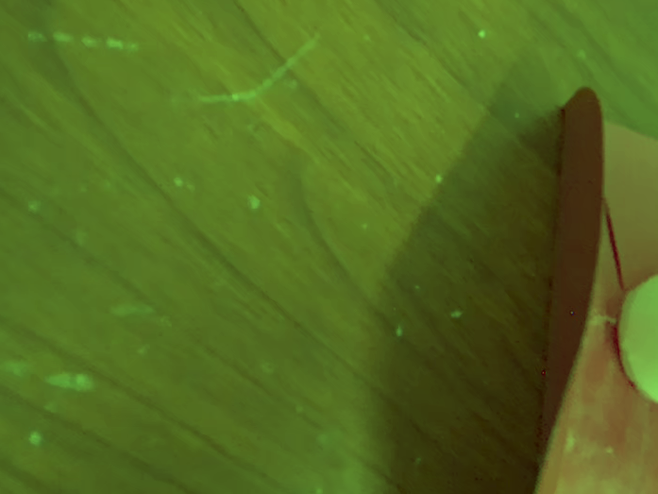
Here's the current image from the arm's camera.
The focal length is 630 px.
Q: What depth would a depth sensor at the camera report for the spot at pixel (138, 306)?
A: 9.4 cm
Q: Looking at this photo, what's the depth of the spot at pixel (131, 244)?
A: 9.5 cm
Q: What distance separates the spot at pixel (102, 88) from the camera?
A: 9.8 cm
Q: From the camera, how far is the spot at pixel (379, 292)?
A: 10.0 cm
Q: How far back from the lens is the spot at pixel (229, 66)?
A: 10.2 cm
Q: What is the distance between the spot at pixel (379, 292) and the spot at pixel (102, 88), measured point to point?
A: 4.4 cm
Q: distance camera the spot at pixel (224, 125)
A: 10.1 cm
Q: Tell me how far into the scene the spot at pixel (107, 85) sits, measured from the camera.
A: 9.9 cm
